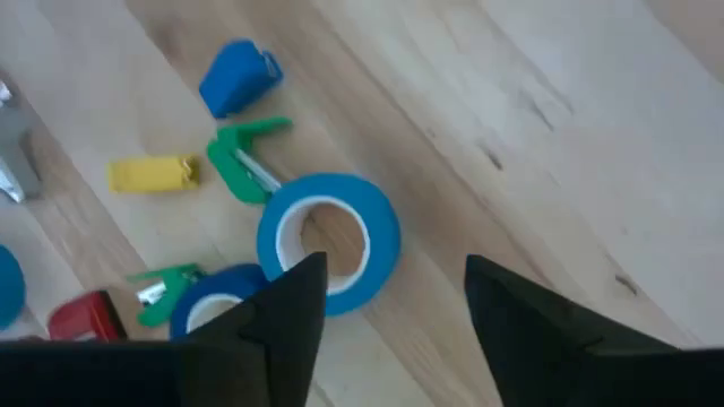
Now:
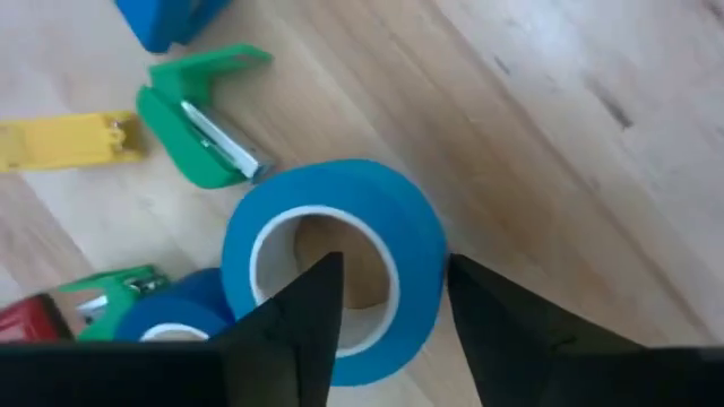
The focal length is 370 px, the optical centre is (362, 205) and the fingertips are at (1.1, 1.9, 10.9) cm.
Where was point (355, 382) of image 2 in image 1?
[343, 310]
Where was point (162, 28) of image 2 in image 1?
[228, 105]
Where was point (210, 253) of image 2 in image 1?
[240, 251]
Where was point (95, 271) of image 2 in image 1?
[148, 270]
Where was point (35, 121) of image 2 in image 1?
[134, 160]
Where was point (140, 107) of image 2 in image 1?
[209, 152]
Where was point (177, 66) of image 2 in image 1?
[235, 128]
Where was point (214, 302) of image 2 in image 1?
[247, 280]
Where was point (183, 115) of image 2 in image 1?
[236, 158]
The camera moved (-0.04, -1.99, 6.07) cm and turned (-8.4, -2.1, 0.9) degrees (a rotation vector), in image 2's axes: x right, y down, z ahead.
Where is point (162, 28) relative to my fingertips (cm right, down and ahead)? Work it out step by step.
Match in image 1: (228, 105)
Lens distortion: small
Corrected for the turn = (228, 105) rotated by (8.4, 2.1, -0.9) degrees = (235, 48)
Shift in x = 235 - 162 = 73 px
Pixels from centre = 235 - 362 = -127 px
Depth = (focal length · move right - pixels from centre · move ahead) / shift = (370 · (-0.04) - (-127) · 6.07) / 73 = (-14.8 - (-770.89)) / 73 = 756.09 / 73 = 10.4 cm
Right of the camera = (x - centre x) · depth / focal length = (162 - 362) · 10.4 / 370 = -5.6 cm
Down from the camera = (y - centre y) · depth / focal length = (28 - 205) · 10.4 / 370 = -5.0 cm
Offset = (right, down, depth) - fingertips = (-5.6, -5.0, 10.4) - (1.1, 1.9, 10.9) = (-6.7, -6.9, -0.5) cm
Between the fingers? no
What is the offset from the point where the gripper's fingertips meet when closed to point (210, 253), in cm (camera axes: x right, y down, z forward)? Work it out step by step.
Match in image 1: (240, 251)
Lens distortion: small
Corrected for the turn = (240, 251) rotated by (8.4, 2.1, -0.9) degrees = (256, 198)
Shift in y = 198 - 253 = -55 px
Pixels from centre = 198 - 205 = -7 px
Depth = (focal length · move down - pixels from centre · move ahead) / shift = (370 · (-1.99) - (-7) · 6.07) / (-55) = (-736.3 - (-42.49)) / (-55) = -693.81 / (-55) = 12.6 cm
Right of the camera = (x - centre x) · depth / focal length = (210 - 362) · 12.6 / 370 = -5.2 cm
Down from the camera = (y - centre y) · depth / focal length = (253 - 205) · 12.6 / 370 = 1.6 cm
Offset = (right, down, depth) - fingertips = (-5.2, 1.6, 12.6) - (1.1, 1.9, 10.9) = (-6.3, -0.3, 1.7) cm
Between the fingers? no
